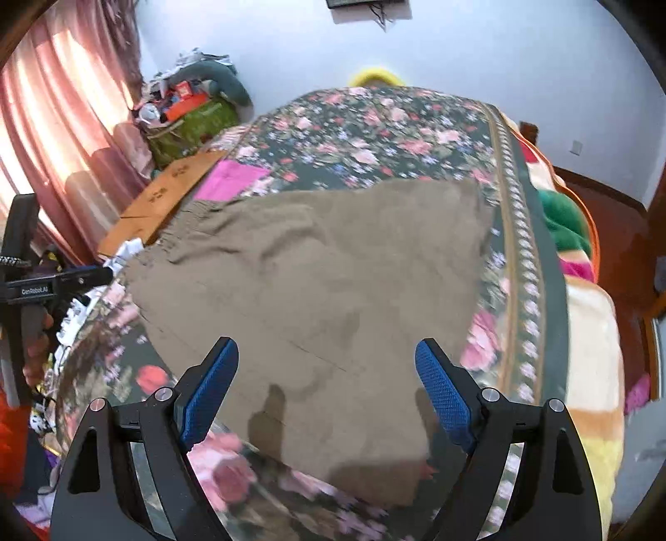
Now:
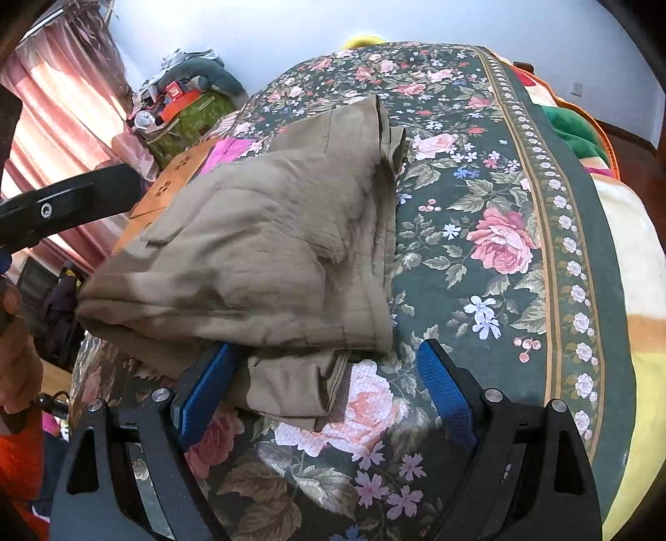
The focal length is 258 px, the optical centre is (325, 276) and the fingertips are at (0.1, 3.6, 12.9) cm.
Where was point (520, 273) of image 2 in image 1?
[481, 370]
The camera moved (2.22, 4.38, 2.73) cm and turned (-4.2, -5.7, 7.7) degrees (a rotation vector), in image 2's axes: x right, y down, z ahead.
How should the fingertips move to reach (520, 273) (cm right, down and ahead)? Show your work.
Match in image 1: (481, 370)
Lens distortion: too large to triangulate
Depth by eye ~ 12.2 cm
Right of the camera ~ 11.7 cm
Down from the camera ~ -0.2 cm
Offset = (right, down, depth) - fingertips = (11.7, -0.2, 12.2) - (0.1, 3.6, 12.9) = (11.6, -3.8, -0.7) cm
Would the fingertips close on that exact spot? no
